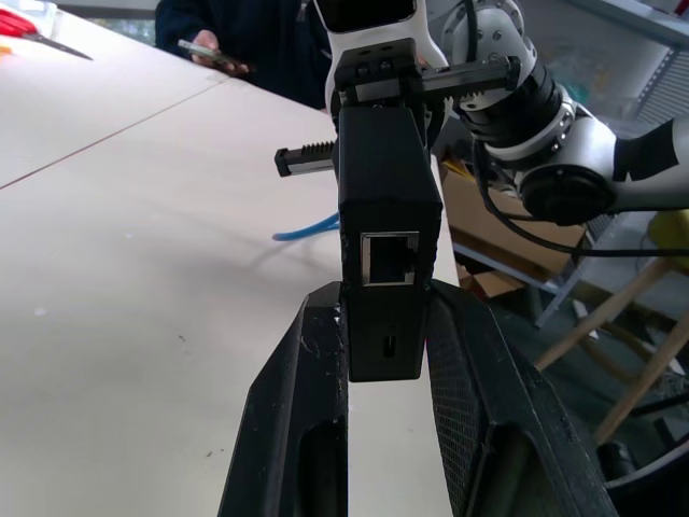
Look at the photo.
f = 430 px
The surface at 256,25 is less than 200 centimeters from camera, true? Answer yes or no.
Yes

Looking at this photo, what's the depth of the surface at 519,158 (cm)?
I'd estimate 30.0 centimeters.

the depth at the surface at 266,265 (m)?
About 0.339 meters.

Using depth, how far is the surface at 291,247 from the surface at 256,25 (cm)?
I'd say 68.5 centimeters.

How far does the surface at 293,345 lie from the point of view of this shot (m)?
It's 0.076 meters away.

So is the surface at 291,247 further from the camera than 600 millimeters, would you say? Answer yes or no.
No

